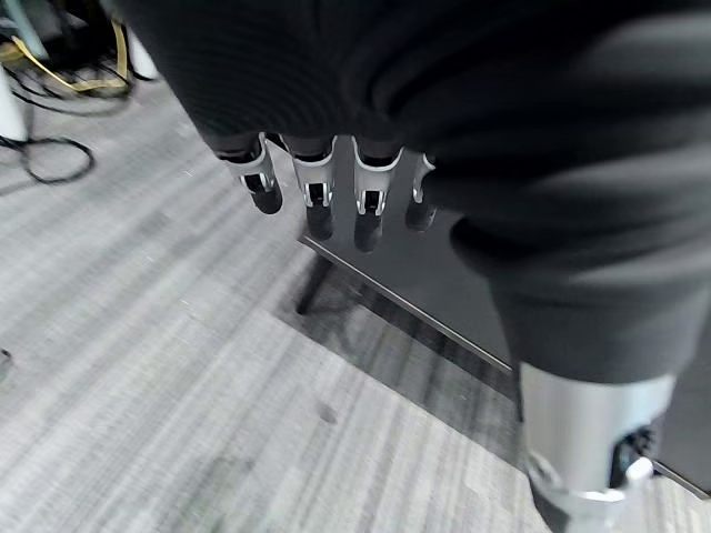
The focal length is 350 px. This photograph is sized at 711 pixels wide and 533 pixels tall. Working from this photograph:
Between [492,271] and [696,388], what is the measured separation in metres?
0.50

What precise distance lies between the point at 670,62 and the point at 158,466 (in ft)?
2.08

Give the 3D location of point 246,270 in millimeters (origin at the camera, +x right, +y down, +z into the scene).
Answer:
(-242, -33, 715)

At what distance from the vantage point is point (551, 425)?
3.33 inches

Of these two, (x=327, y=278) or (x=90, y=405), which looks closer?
(x=90, y=405)

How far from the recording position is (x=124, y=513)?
18.08 inches

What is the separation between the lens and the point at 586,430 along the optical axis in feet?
0.26

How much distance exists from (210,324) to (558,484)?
630 mm

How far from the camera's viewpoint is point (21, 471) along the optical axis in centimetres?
44.0

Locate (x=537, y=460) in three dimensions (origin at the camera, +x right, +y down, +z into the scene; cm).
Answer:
(4.8, 4.8, 9.6)

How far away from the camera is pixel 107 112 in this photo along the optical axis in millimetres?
773

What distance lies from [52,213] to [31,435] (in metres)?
0.38

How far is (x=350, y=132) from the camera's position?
75mm

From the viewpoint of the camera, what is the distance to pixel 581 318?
0.210 ft

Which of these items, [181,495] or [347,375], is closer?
[181,495]

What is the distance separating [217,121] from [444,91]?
51mm

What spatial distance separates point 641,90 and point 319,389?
653mm

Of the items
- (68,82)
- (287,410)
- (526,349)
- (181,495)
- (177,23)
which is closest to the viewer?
(177,23)

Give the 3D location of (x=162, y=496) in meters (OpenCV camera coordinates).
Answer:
(-0.279, 0.293, 0.483)

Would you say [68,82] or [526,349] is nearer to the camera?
[526,349]

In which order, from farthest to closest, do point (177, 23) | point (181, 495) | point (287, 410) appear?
point (287, 410) → point (181, 495) → point (177, 23)

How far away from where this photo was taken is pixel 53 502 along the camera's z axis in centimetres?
43.8

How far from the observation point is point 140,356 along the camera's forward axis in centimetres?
56.1
